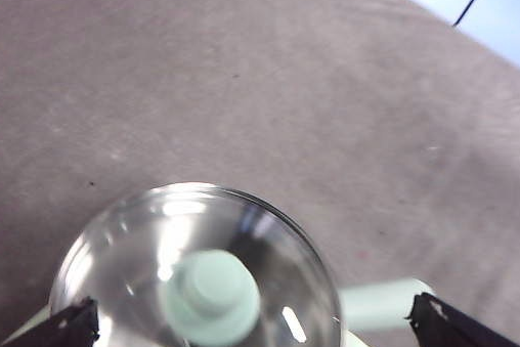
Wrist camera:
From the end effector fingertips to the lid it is 0.10 meters.
